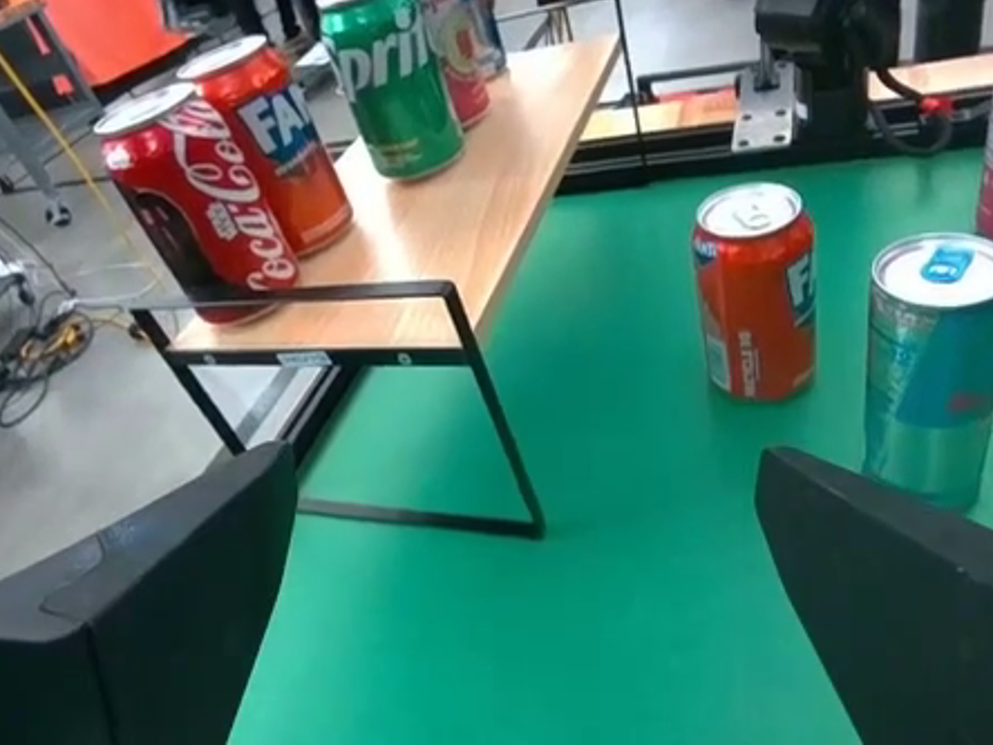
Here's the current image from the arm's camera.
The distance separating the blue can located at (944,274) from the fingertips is 10.6 inches.
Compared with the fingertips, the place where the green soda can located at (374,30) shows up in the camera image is higher.
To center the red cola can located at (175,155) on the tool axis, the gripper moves 5.9 inches to the left and 1.0 inches up.
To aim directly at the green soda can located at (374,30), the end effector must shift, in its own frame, up.
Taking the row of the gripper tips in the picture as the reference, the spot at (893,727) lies below it.
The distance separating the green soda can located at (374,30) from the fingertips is 15.0 inches.
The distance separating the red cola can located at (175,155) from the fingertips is 11.9 inches.
